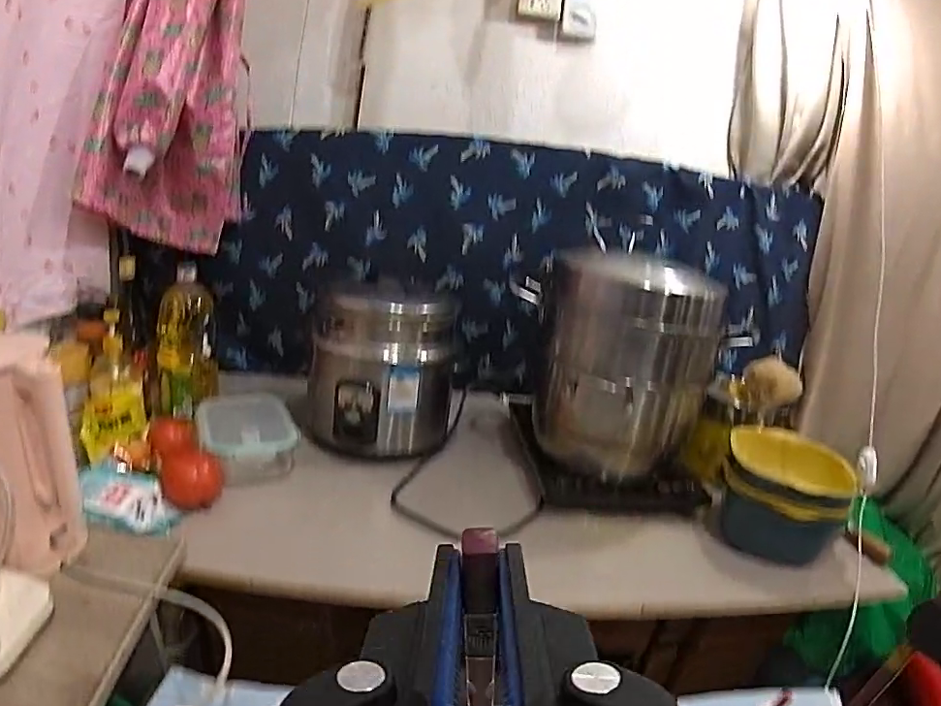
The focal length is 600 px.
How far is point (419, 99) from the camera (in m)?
1.087
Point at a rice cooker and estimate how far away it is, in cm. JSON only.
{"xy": [382, 383], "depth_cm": 87.9}
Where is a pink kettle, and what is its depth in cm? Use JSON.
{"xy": [9, 446], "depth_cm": 45.0}
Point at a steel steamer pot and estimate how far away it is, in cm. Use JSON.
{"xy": [629, 378], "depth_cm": 80.9}
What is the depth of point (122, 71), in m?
0.727
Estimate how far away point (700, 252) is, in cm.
111.2
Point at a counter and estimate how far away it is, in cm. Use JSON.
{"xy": [333, 524], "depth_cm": 76.8}
